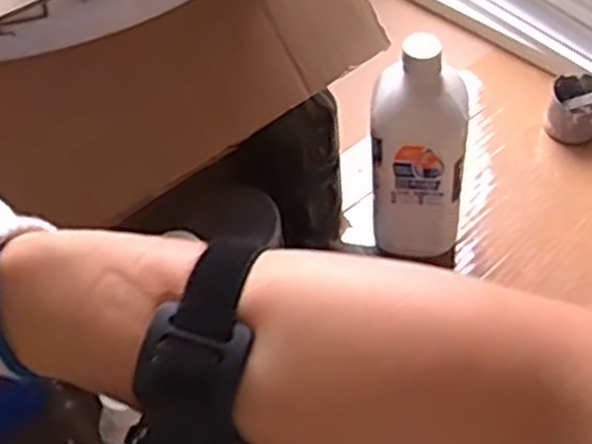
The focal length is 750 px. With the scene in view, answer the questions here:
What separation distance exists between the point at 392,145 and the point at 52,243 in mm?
358

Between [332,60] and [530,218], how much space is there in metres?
0.260

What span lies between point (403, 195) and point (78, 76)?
27.8 cm

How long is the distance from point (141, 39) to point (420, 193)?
26.0cm

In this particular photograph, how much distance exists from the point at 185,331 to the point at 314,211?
43.7 cm

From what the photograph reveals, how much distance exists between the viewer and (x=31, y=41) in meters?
0.484

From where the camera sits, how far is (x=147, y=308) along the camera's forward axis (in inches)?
10.75

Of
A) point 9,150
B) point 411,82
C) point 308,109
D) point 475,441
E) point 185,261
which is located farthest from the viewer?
point 308,109

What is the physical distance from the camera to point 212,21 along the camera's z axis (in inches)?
21.54

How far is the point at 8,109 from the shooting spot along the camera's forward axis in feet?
1.625

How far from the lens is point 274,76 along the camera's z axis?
0.568m

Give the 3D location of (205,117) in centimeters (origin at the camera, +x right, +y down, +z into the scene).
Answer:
(-6.5, -7.7, 54.9)

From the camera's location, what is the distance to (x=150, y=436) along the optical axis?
28.3cm

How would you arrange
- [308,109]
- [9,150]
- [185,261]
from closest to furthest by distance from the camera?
[185,261], [9,150], [308,109]

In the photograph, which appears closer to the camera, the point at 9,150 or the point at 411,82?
the point at 9,150

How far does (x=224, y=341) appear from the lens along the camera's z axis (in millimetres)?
264

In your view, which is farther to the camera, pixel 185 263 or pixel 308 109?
pixel 308 109

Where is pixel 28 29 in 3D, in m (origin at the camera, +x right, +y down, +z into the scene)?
(-0.165, -0.121, 0.477)

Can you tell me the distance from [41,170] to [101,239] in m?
0.245

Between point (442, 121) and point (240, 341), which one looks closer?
point (240, 341)

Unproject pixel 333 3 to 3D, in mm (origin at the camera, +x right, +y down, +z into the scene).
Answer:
(31, -176, 592)

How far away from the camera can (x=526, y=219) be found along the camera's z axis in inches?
27.88

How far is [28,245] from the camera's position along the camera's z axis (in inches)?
11.13
